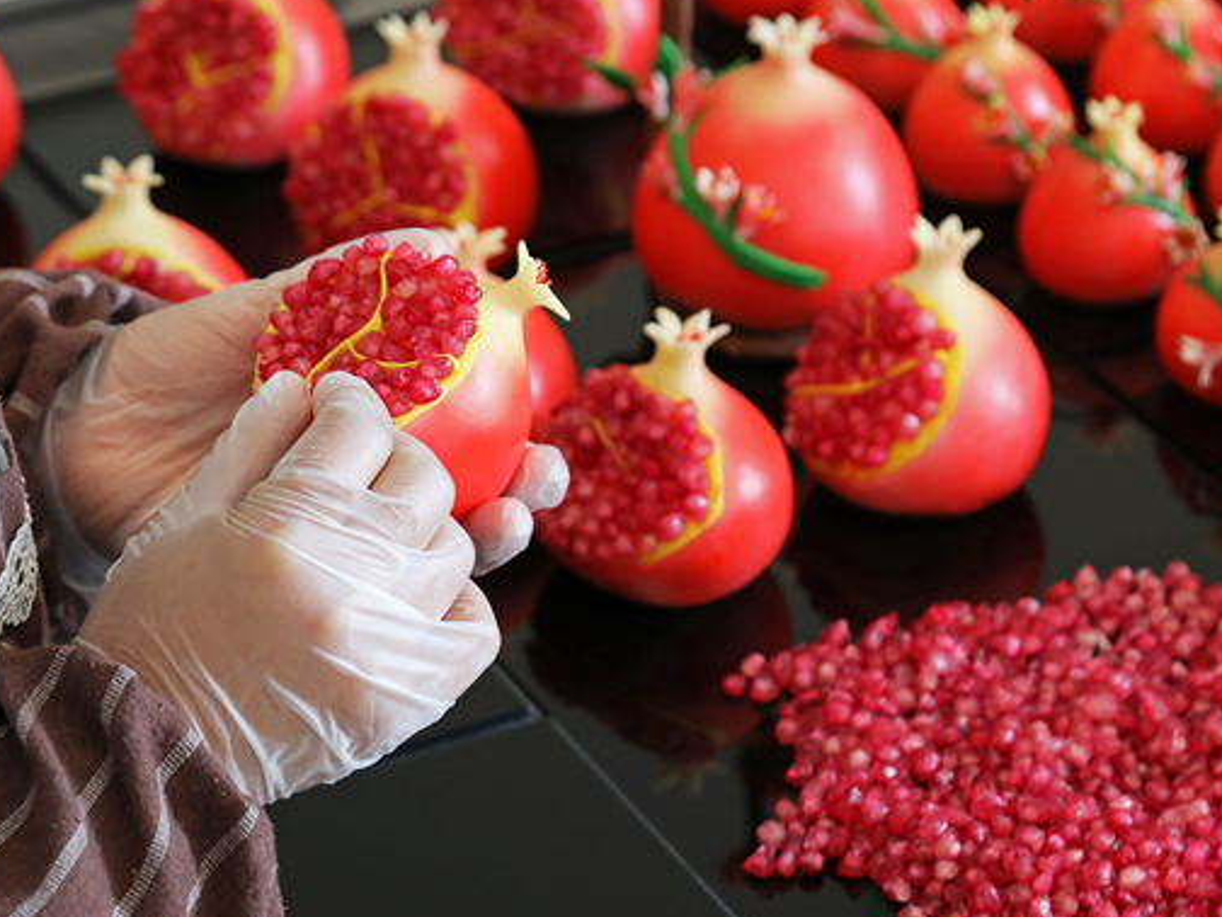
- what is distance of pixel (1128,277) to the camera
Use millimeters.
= 1207
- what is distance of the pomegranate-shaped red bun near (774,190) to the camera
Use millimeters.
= 1134
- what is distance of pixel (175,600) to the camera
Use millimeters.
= 810
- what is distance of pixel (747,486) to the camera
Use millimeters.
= 1042
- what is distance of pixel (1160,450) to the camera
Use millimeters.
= 1158
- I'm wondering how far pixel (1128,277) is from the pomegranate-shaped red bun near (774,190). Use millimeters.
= 163
